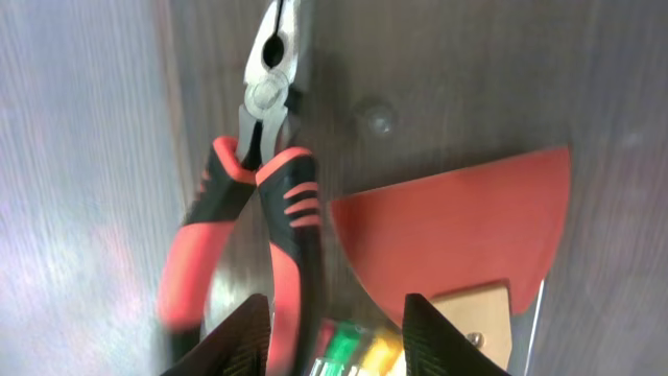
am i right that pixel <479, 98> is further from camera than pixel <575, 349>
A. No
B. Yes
A.
